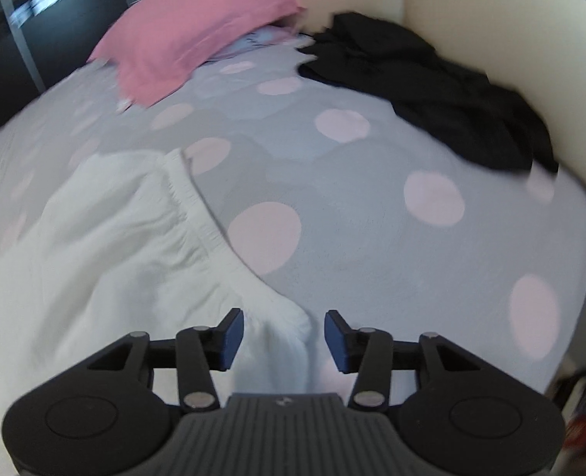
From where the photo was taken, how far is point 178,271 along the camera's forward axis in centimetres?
23.9

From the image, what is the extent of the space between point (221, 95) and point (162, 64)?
7.89 inches

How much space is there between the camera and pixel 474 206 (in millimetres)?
262

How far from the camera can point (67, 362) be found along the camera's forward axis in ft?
0.616

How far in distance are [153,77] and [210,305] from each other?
1.722 ft

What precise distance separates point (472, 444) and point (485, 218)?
27.7 centimetres

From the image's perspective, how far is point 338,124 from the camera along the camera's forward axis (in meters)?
0.352

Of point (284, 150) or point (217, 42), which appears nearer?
point (284, 150)

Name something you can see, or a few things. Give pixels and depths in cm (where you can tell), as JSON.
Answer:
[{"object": "pink cloth", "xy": [189, 45], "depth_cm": 48.6}, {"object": "gathered elastic band", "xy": [197, 211]}, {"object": "white garment", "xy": [128, 250], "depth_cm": 24.9}, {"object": "bed", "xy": [367, 234], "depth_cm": 25.0}]

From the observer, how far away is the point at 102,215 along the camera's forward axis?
271 millimetres

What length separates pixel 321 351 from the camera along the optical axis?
195 millimetres

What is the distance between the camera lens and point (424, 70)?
36.9 centimetres

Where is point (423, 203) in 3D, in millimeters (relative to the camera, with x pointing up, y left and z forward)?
(35, -131, 267)

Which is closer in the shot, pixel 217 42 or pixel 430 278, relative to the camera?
pixel 430 278

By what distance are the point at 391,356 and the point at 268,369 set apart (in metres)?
0.130

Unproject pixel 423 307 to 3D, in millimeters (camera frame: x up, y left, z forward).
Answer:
(-54, -104, 207)

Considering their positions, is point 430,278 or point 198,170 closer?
point 430,278

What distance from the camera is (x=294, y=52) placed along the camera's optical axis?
53.5 centimetres
